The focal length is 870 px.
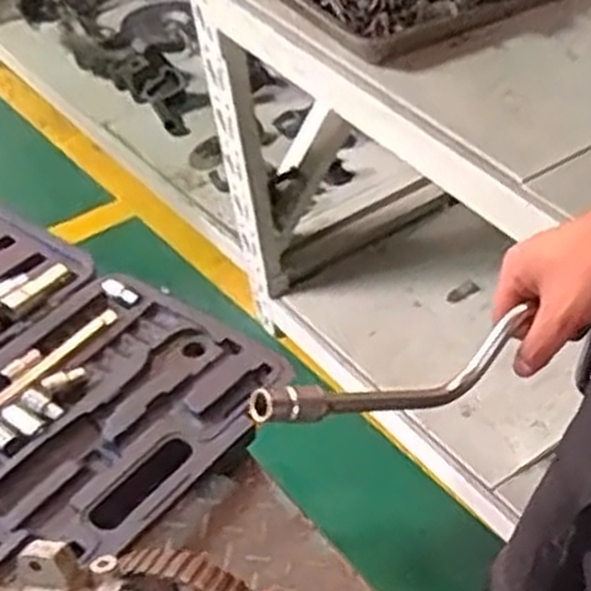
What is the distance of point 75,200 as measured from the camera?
2443mm

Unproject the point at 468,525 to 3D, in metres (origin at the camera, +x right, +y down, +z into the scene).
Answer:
(0.317, 0.423, 1.546)

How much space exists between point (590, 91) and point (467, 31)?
8.65 inches

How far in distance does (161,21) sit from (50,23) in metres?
0.283

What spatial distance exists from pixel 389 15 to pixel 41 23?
153.7cm

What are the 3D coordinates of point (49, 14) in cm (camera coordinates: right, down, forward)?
(-62.0, -71.6, 264.5)

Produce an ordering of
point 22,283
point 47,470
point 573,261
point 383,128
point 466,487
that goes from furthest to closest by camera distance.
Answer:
1. point 466,487
2. point 383,128
3. point 22,283
4. point 47,470
5. point 573,261

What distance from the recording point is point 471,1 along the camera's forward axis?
131.3cm

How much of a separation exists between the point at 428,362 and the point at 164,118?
103.6cm

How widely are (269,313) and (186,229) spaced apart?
0.416 metres

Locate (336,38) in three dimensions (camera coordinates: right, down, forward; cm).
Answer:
(6.7, -35.3, 132.0)

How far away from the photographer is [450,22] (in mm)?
1338

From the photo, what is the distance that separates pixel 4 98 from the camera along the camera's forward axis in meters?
2.752

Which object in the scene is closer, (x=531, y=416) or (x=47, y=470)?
(x=47, y=470)

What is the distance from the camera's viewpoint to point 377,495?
158.0 cm

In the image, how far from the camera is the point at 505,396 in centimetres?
162.2

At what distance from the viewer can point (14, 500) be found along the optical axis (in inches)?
32.59

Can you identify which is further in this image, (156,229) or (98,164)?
(98,164)

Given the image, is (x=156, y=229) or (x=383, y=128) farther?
(x=156, y=229)

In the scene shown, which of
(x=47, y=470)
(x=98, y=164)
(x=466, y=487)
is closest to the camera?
(x=47, y=470)

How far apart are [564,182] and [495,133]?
11.7 cm

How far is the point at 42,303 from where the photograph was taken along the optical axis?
1.009 meters

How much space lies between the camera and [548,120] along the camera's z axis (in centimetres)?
115.9
